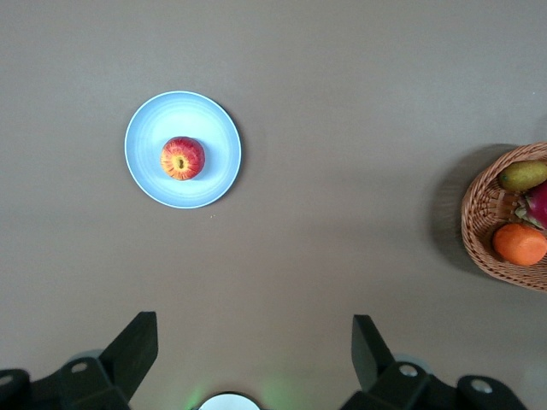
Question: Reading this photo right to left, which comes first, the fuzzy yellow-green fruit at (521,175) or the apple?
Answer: The fuzzy yellow-green fruit.

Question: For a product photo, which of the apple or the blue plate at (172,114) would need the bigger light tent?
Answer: The blue plate.

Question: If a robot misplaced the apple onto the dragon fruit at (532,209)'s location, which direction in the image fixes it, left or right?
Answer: Left.

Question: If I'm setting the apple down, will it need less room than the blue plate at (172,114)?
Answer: Yes.

